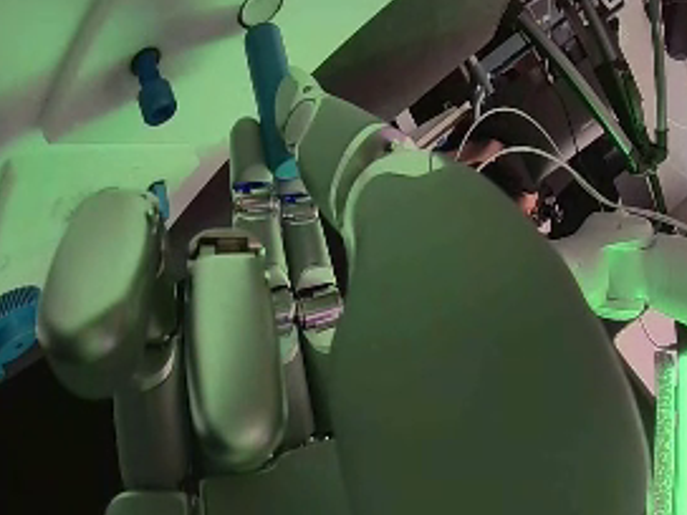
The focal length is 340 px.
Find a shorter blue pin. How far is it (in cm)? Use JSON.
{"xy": [152, 87], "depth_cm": 9.8}
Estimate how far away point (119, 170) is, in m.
0.145
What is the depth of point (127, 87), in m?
0.106
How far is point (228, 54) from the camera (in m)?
0.137
